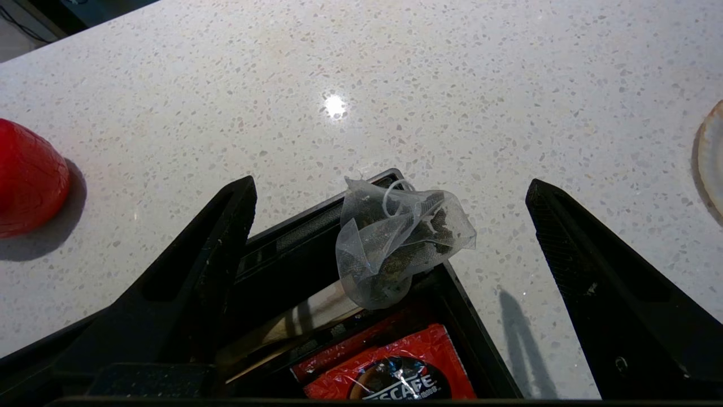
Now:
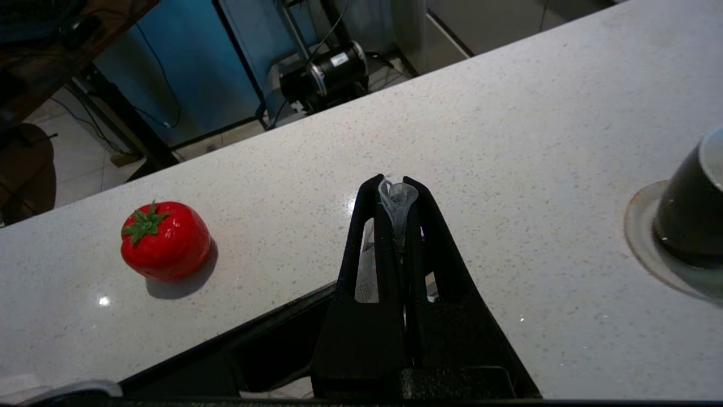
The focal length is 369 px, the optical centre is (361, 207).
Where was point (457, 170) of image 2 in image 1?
[441, 61]
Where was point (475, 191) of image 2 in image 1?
[468, 96]
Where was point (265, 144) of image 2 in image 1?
[157, 20]
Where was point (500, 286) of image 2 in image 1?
[494, 247]
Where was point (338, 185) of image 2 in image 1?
[261, 85]
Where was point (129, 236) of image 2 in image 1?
out of view
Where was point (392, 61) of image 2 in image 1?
out of view
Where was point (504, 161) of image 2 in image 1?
[515, 47]
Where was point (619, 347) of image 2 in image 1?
hidden
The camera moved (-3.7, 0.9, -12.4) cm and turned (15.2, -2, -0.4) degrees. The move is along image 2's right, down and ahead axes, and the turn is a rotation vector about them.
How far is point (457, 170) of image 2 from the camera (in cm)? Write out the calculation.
Same point in image 1: (441, 61)
Lens distortion: small
With the camera's turn undone = (441, 61) rotated by (-15.2, 2, 0.4) degrees = (450, 166)
Disparity in x = 450 - 457 = -7 px, too small to triangulate
Depth ≈ 39.5 cm
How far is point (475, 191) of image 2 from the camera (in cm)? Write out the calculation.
Same point in image 1: (468, 96)
Lens distortion: small
With the camera's turn undone = (468, 96) rotated by (-15.2, 2, 0.4) degrees = (478, 197)
Disparity in y = 197 - 191 = 6 px, too small to triangulate
Depth ≈ 37.7 cm
